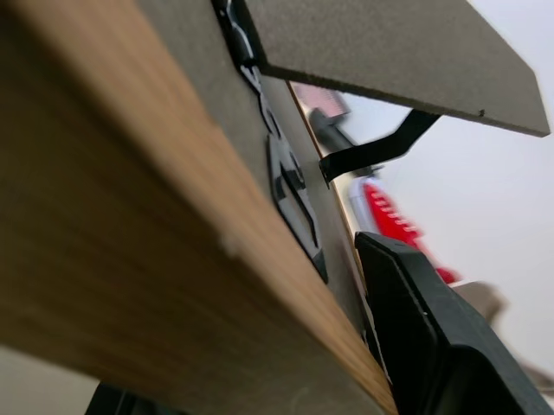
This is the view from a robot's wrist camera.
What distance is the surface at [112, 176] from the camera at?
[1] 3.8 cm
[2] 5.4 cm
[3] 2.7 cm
3
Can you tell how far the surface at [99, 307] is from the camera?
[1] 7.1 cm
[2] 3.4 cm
2
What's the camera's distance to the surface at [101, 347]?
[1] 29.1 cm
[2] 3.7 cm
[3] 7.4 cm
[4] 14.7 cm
2
